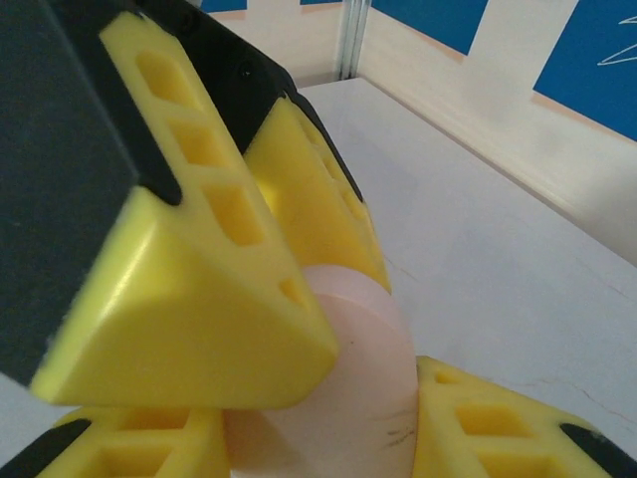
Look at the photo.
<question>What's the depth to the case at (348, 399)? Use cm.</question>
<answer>7.3</answer>
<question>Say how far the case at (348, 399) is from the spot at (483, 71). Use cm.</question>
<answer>67.0</answer>
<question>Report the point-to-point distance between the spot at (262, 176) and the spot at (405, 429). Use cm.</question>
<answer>7.0</answer>
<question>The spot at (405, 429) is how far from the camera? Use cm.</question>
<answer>7.4</answer>
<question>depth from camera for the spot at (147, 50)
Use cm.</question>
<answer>6.0</answer>
